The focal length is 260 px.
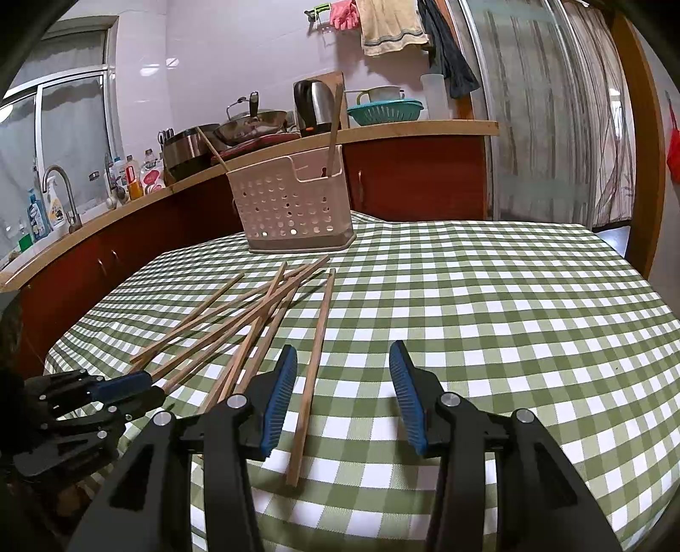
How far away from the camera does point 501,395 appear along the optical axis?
13.0cm

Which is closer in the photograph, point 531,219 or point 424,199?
point 424,199

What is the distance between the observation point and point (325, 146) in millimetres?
614

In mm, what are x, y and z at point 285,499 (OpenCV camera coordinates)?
(-29, 111, 100)

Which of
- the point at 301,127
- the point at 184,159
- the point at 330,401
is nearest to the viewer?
the point at 330,401

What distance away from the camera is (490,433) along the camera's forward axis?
63 millimetres

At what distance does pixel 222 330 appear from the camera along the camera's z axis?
0.235m

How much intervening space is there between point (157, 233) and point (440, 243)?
38.09 inches

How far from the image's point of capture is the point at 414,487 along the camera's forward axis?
9.7 centimetres

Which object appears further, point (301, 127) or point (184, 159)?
point (184, 159)

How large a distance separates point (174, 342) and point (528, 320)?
1.127 feet

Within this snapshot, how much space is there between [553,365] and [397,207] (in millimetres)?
602

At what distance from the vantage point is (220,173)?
74.3cm

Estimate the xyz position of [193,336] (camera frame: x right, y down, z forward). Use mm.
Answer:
(-159, 53, 242)

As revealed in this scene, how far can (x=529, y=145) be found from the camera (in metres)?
1.013

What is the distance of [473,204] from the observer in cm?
60.5

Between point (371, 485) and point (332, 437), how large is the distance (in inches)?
1.52
